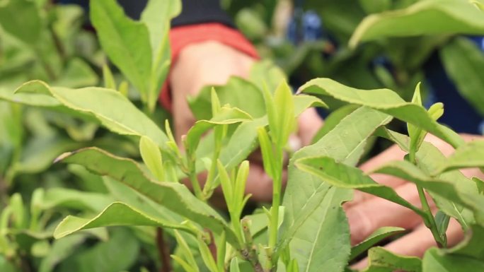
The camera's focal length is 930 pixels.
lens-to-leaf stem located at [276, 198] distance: 410 mm.
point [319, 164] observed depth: 377 mm.
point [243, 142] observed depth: 467 mm.
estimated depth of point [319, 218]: 450 mm.
